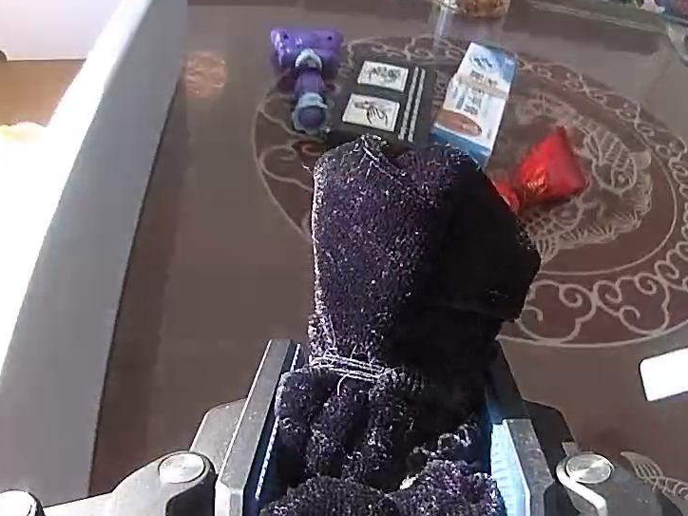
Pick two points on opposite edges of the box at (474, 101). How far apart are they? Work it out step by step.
True span: about 4.2 cm
Opposite edges: (446, 91), (503, 112)
Span in pixels = sqrt((503 - 446)^2 + (112 - 91)^2) = 61 px
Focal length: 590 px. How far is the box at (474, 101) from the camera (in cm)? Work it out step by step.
Distance from the camera = focal length * true span / span in pixels = 590 * 4.2 / 61 = 40.6 cm
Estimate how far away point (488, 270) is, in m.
0.111
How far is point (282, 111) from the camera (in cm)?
39.4
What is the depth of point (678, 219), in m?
0.387
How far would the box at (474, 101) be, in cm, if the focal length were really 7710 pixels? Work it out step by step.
Distance from the camera = focal length * true span / span in pixels = 7710 * 4.2 / 61 = 530.9 cm
